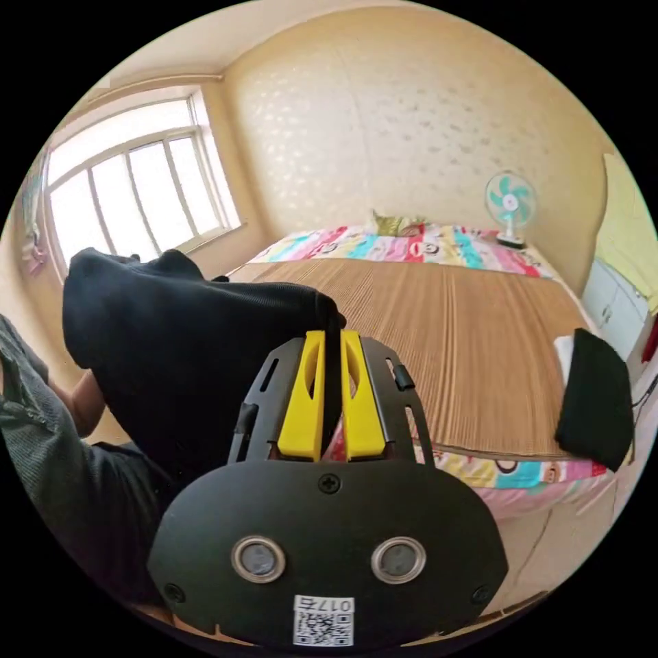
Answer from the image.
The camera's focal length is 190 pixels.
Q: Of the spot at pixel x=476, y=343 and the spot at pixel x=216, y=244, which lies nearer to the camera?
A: spot at pixel x=476, y=343
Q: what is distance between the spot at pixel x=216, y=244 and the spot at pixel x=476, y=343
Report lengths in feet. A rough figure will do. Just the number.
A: 7
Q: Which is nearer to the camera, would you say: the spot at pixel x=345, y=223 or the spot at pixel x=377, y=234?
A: spot at pixel x=377, y=234
